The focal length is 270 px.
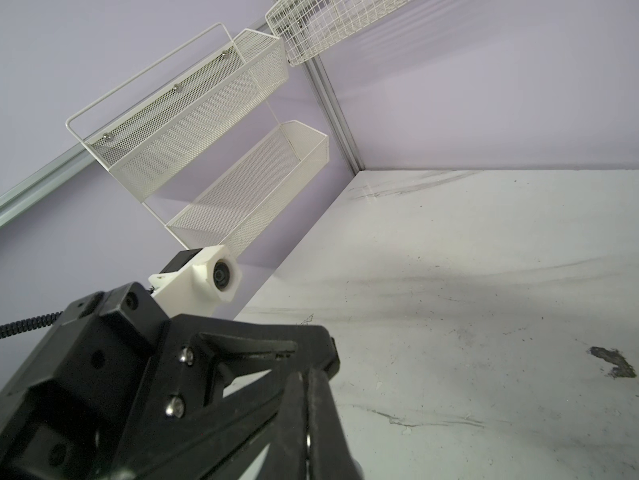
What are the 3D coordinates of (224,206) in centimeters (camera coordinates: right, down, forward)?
(-19.8, -6.6, 54.6)

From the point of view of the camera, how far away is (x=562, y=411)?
0.27 metres

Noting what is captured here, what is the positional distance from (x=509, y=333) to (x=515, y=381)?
0.168ft

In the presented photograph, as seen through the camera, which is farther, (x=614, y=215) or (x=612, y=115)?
(x=612, y=115)

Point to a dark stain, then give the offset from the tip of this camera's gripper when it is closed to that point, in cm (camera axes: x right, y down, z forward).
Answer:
(613, 361), offset (28.2, 5.9, 17.7)

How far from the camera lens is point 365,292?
0.47 metres

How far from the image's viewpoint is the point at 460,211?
1.596ft

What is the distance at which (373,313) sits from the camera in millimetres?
431

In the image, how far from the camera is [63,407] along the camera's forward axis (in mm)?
85

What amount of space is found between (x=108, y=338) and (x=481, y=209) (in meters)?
0.51

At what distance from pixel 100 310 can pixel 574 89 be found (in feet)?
1.88

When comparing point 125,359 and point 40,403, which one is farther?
point 125,359

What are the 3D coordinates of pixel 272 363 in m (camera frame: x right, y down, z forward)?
(-0.022, 0.053, 0.125)

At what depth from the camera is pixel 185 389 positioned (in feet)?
0.35

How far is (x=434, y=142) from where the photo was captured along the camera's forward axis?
59.3 centimetres

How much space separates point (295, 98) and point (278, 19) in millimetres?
148

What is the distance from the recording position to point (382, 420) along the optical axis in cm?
32.7

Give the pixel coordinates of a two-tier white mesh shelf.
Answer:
(216,137)

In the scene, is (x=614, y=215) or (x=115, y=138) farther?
(x=115, y=138)
